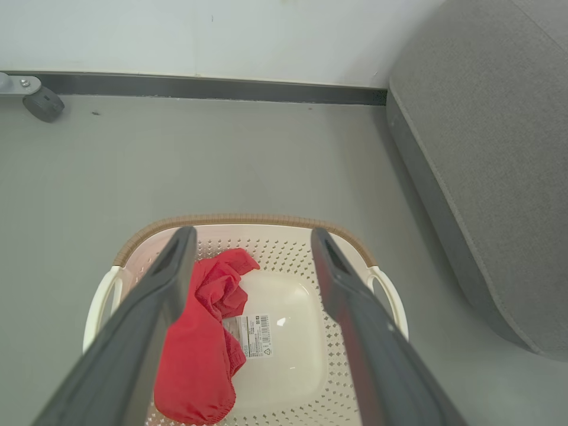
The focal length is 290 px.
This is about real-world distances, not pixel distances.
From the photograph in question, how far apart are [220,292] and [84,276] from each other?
234mm

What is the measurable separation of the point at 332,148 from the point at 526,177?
0.357 m

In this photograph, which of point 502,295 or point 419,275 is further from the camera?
point 419,275

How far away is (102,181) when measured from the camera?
1.599 feet

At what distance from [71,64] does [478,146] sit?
0.730m

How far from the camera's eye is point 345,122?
730 millimetres

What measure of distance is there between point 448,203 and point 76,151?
26.47 inches

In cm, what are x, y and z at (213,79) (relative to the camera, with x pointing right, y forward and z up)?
(-15.2, 61.9, 29.0)

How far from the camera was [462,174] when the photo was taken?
0.489 meters

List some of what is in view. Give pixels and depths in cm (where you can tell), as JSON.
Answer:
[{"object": "basket", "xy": [238, 220], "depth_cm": 35.8}, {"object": "crumpled red garment", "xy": [199, 349]}]

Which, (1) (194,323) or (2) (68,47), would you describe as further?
(2) (68,47)

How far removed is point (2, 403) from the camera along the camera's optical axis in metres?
0.303

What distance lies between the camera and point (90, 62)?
20.51 inches

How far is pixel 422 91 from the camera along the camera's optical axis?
1.836 ft

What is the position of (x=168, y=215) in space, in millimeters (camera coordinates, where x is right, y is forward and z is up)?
(-203, 489, -5)

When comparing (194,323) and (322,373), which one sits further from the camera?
(322,373)

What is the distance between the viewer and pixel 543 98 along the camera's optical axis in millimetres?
393

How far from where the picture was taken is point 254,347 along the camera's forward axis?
0.428 metres
